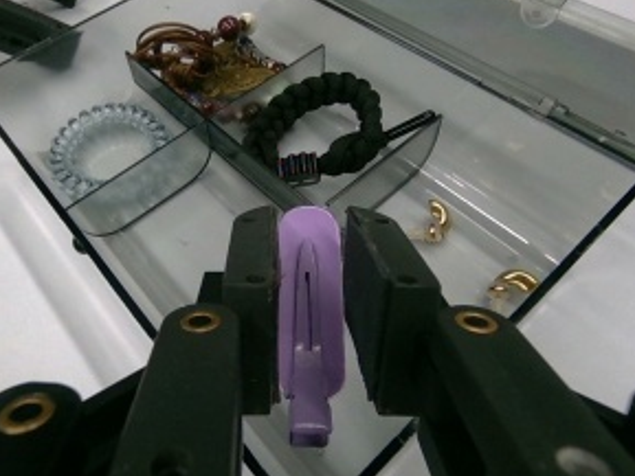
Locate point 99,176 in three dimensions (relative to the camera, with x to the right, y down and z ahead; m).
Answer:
(-0.088, -0.025, 0.185)

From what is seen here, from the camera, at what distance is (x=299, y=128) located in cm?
20.0

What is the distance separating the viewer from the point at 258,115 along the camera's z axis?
0.19 meters

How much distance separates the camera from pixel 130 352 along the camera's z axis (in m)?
0.15

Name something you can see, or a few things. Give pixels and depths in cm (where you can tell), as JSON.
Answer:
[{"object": "clear coil hair tie", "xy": [108, 143]}, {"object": "black braided bracelet", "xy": [317, 123]}, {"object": "lilac hair clip", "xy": [310, 308], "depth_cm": 9.2}]

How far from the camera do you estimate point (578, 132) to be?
140 millimetres

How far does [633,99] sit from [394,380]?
193mm

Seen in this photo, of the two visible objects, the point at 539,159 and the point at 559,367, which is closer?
the point at 559,367

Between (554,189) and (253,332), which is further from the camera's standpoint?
(554,189)

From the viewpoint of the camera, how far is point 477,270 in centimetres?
16.4

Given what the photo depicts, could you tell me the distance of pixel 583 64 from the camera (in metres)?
0.22

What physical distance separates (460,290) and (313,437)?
97 millimetres

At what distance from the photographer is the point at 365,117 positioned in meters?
0.17

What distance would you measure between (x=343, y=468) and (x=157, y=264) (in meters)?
0.09

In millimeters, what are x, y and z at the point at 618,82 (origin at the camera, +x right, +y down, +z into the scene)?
(127, -66, 214)

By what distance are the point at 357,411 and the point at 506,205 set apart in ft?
0.30

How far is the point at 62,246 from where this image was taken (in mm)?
173

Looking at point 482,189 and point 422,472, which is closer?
point 422,472
